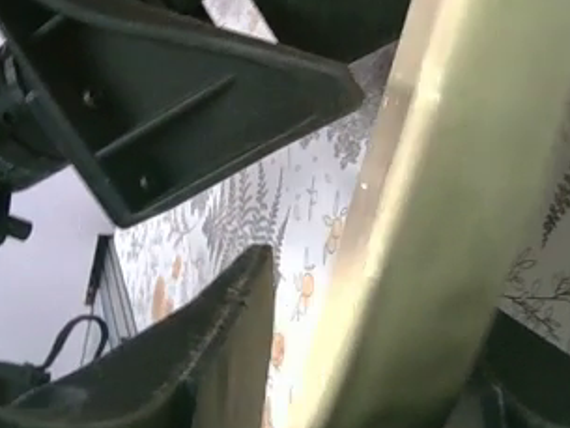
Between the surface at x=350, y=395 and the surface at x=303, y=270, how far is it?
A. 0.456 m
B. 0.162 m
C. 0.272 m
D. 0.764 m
C

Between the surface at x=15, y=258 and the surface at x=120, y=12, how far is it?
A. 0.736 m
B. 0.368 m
A

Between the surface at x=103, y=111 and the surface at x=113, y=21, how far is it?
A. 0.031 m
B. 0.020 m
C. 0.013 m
A

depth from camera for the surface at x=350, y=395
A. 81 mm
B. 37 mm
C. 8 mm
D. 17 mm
A

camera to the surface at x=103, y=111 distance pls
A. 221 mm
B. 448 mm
A

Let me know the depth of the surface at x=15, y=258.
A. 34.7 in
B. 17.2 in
A

